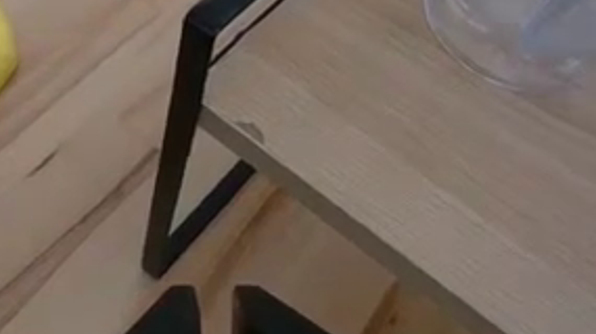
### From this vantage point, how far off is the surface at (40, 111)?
Roughly 37.1 cm from the viewpoint.

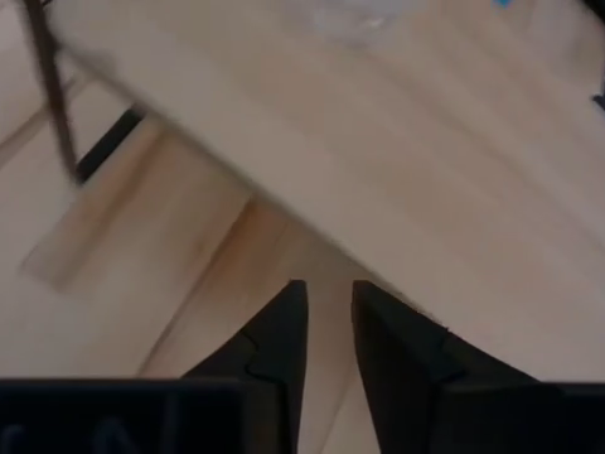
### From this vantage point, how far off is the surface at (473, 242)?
Roughly 20.2 cm from the viewpoint.

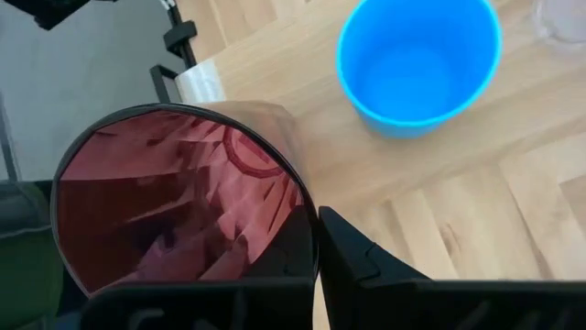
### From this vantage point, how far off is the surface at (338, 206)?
Roughly 26.7 cm from the viewpoint.

